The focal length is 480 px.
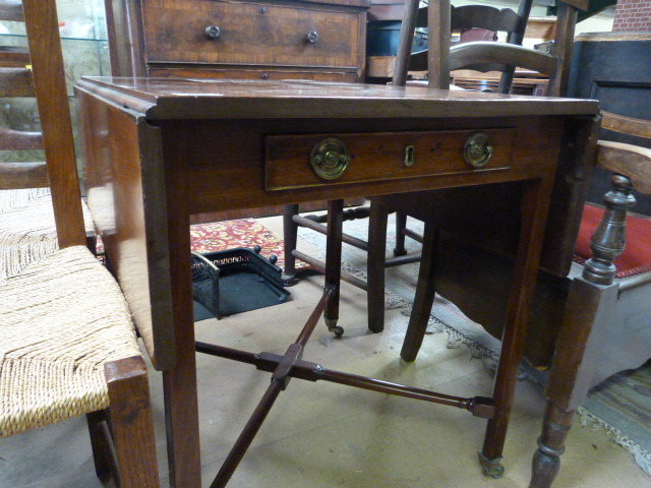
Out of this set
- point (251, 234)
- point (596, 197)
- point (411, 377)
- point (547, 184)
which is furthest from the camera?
point (251, 234)

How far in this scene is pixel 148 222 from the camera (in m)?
0.51

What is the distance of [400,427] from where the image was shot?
121 cm

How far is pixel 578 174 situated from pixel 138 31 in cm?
178

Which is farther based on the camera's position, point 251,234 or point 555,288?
point 251,234

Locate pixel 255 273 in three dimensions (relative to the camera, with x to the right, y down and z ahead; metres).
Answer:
(-0.30, 0.13, 2.05)

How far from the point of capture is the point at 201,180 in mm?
553

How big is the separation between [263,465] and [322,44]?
1922 millimetres

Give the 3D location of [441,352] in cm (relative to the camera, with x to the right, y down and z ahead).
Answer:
(37, 34, 153)

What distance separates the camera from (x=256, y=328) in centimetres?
163

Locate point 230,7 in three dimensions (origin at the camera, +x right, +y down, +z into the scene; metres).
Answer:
(-0.41, -1.01, 2.06)

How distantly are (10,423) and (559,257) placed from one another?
0.87 metres

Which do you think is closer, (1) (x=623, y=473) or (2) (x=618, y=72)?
(1) (x=623, y=473)

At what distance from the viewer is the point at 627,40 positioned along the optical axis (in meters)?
1.80

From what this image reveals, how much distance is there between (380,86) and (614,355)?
782mm

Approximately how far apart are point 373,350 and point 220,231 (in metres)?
1.31

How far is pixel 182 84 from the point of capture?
80 centimetres

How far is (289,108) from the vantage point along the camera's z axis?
54 cm

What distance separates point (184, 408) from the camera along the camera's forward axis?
0.64 meters

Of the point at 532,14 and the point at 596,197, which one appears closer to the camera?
the point at 596,197

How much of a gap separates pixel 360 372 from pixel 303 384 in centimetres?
17

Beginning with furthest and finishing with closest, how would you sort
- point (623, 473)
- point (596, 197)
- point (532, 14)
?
point (532, 14), point (596, 197), point (623, 473)

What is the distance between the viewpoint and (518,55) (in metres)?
1.18
